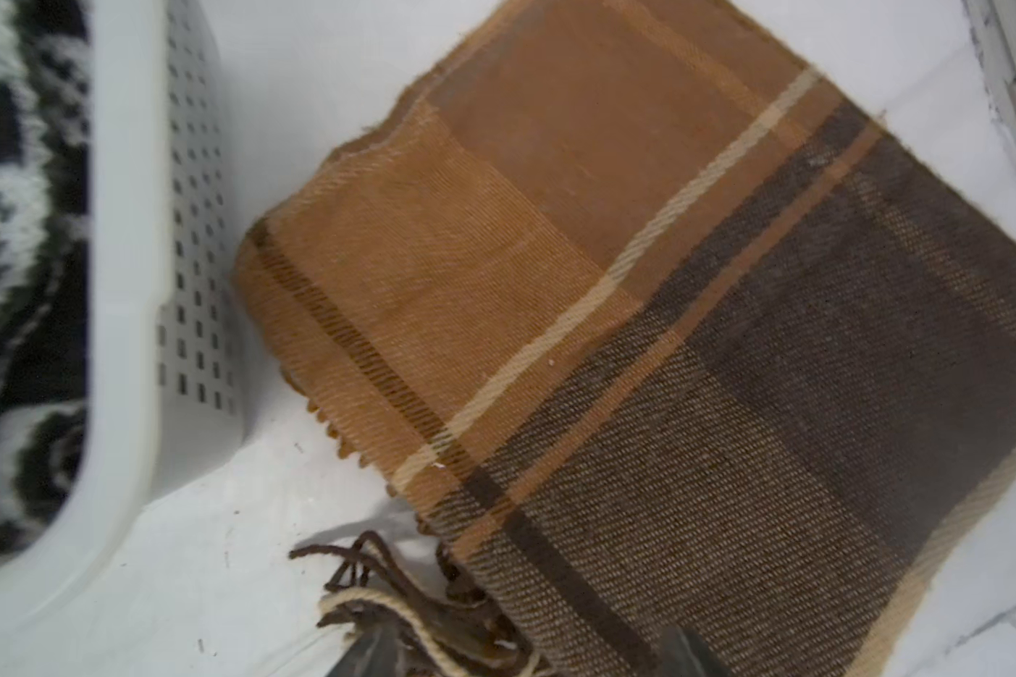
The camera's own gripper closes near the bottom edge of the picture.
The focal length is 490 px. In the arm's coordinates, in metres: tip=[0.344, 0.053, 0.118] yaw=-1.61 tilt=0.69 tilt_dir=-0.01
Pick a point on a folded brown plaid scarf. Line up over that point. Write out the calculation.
Folded brown plaid scarf: pixel (677, 282)
Where the gripper would land: (539, 593)
Offset right in the picture ≈ 0.051 m
Offset up in the picture ≈ 0.101 m
Picture right, in the arm's axes = (cos(yaw), sin(yaw)) = (cos(-1.61), sin(-1.61)) = (-0.039, -0.999)
Picture up, in the arm's axes = (-sin(yaw), cos(yaw)) = (0.999, -0.039)
Move = offset right × picture right + offset up × picture up = 0.051 × (-0.039, -0.999) + 0.101 × (0.999, -0.039) = (0.099, -0.055) m
Goal = tip + move = (0.344, 0.053) + (0.099, -0.055) = (0.443, -0.002) m
Length of the move = √(0.099² + (-0.055)²) = 0.113 m
Lined up already (within 0.02 m)? 0.113 ≥ 0.02, so no
